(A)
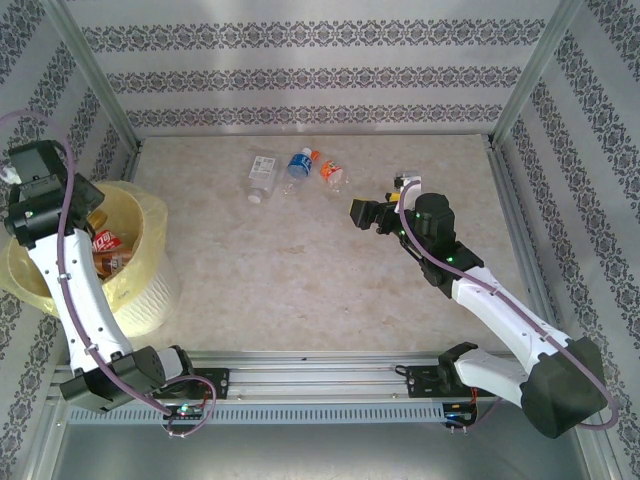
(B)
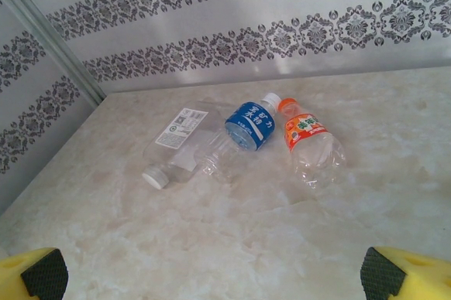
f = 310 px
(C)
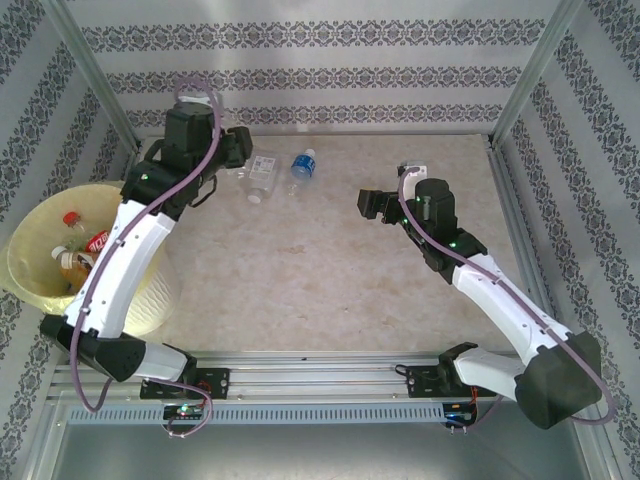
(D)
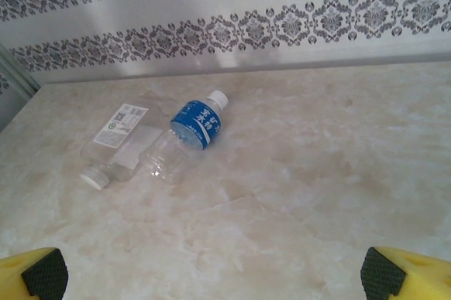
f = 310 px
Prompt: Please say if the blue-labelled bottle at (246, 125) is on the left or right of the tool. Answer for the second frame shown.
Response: right

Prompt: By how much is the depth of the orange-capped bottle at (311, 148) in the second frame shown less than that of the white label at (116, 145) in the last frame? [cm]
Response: 9.5

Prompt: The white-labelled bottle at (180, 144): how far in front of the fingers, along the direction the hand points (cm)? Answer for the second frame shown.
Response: 35.8

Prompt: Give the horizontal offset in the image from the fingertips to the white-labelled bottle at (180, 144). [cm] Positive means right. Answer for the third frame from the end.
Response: -4.9

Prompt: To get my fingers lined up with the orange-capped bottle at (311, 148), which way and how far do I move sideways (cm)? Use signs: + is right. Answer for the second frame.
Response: 11.7

